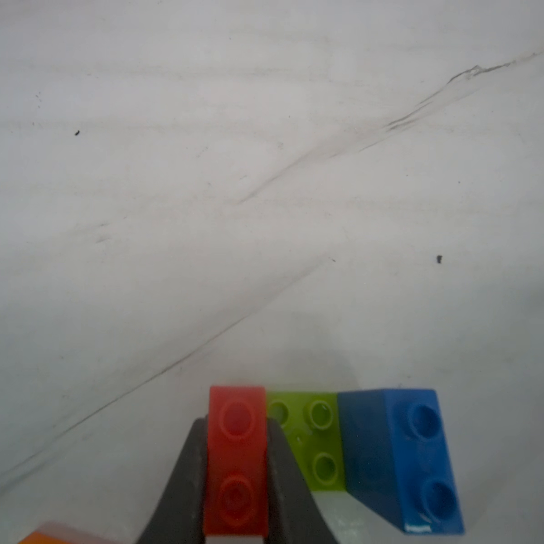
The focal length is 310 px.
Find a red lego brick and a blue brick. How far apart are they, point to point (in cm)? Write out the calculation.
Red lego brick: at (235, 495), depth ≈ 6.7 cm
Blue brick: at (395, 452), depth ≈ 7.8 cm
Gap in the image plane ≈ 4.1 cm
Depth gap = 7.8 − 6.7 = 1.1 cm
Straight-line distance = √(gap in the image plane² + depth gap²) = √(4.1² + 1.1²) = 4.2 cm
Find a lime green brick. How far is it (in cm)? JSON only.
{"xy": [305, 412], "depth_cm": 10.5}
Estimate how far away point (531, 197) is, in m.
0.17
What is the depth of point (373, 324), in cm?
13.9
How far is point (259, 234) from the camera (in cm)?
15.2
